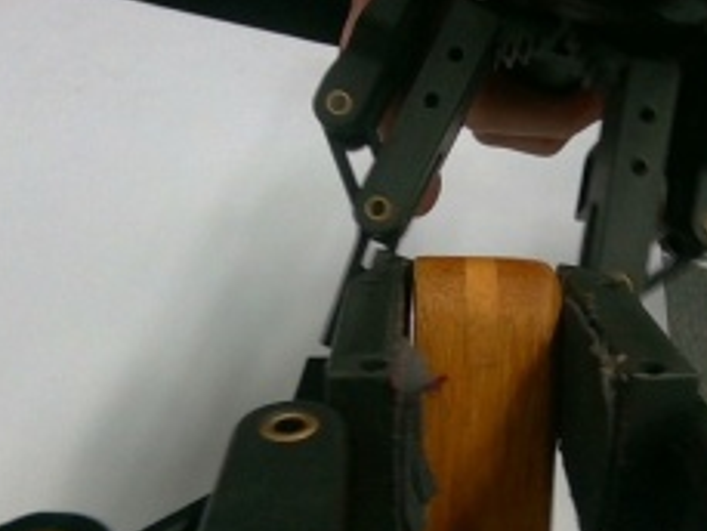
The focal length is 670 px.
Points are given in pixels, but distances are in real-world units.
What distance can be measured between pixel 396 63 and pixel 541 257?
0.256 meters

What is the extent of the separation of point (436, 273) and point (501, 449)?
0.028 meters

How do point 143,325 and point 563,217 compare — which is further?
point 563,217

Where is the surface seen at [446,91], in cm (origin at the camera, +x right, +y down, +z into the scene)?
(1.9, -3.5, 13.4)

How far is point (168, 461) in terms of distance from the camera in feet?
0.914

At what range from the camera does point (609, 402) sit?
0.244 feet

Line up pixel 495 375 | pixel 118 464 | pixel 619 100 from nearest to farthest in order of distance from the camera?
pixel 495 375, pixel 619 100, pixel 118 464

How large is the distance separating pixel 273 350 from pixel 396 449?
0.811ft

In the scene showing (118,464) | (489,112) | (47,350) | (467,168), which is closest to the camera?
(489,112)

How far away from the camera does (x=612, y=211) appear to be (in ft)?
0.421

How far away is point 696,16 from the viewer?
12.5cm

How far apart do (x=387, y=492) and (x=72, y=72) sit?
17.43 inches

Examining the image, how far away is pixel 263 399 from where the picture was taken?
0.988 ft

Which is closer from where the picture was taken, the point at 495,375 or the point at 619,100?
the point at 495,375

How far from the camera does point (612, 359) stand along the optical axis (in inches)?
3.05

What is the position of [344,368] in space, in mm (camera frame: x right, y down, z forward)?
(-1, 12, 78)

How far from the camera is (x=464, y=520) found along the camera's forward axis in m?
0.094

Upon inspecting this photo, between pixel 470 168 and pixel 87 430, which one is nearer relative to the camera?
pixel 87 430

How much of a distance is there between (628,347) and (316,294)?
0.272 meters

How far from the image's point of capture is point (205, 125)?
430mm

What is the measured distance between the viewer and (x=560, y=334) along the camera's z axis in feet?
0.318

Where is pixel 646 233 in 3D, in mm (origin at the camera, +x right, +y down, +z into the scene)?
(58, -6, 127)

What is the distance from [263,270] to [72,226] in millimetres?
101
